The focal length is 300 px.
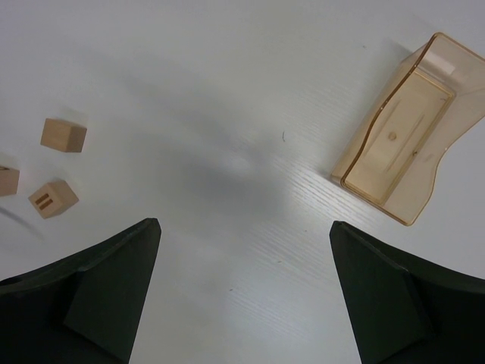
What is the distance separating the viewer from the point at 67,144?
31.9 centimetres

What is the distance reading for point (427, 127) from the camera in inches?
12.92

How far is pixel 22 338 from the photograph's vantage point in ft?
0.198

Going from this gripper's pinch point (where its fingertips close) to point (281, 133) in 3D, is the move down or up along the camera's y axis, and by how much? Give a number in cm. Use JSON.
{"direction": "up", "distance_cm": 8.0}

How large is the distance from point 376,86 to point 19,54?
40.5 cm

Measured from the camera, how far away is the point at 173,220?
1.151 ft

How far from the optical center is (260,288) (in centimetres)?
35.5

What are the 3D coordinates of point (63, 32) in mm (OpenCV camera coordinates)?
(-208, -173, 333)

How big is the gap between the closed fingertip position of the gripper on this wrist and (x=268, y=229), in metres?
0.202

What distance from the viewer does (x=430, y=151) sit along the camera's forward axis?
1.030ft

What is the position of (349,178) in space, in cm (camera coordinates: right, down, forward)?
(11.5, -0.8, 33.7)

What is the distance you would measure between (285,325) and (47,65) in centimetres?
41.2

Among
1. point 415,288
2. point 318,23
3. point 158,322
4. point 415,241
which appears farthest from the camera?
point 158,322

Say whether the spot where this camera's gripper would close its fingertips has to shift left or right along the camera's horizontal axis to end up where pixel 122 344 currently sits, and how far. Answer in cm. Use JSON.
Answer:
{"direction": "left", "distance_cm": 4.3}

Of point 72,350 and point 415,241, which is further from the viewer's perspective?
point 415,241

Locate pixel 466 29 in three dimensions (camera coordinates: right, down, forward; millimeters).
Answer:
(234, -167, 316)

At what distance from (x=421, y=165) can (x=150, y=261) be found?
0.979 feet

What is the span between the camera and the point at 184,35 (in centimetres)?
32.8

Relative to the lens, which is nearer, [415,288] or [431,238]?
[415,288]

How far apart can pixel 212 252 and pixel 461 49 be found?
0.343 metres

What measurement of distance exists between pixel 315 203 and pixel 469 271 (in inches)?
7.77

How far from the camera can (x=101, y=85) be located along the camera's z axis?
1.108 ft

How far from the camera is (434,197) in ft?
1.101

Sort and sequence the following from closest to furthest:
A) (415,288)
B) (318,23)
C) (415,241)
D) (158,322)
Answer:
(415,288), (318,23), (415,241), (158,322)

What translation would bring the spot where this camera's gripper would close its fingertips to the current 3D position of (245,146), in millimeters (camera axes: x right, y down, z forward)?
(-1, -66, 189)

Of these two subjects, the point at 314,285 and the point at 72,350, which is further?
the point at 314,285

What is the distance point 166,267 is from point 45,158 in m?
0.192
